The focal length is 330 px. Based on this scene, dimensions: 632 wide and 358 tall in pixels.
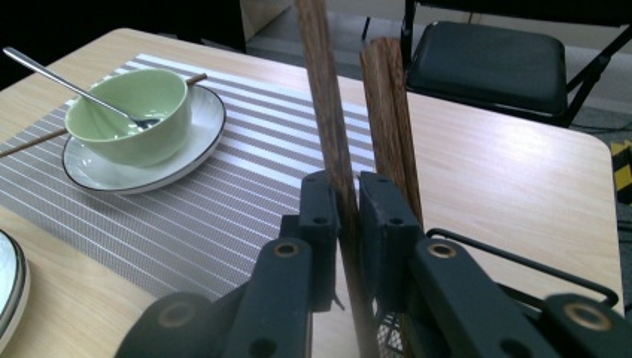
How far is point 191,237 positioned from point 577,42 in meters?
1.524

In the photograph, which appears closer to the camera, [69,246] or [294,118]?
[69,246]

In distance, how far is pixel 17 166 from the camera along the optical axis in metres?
0.388

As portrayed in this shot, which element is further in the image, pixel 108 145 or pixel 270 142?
pixel 270 142

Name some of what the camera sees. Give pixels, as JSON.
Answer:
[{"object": "wooden chopstick", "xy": [325, 96]}]

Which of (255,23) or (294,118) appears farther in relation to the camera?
(255,23)

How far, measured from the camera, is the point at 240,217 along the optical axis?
317 millimetres

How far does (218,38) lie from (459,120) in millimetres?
1442

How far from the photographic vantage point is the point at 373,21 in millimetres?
1931

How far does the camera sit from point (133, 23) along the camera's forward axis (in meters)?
1.458

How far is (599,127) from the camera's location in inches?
49.83

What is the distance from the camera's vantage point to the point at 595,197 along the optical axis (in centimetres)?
30.5

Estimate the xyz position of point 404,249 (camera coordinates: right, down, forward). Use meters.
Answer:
(0.021, 0.017, 0.076)

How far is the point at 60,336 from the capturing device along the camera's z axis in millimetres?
255

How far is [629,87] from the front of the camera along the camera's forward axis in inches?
52.65

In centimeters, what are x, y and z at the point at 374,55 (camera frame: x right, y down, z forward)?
(2.3, -4.7, 12.6)

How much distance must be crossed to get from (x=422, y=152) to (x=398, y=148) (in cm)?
25.5

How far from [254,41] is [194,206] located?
1.789 m
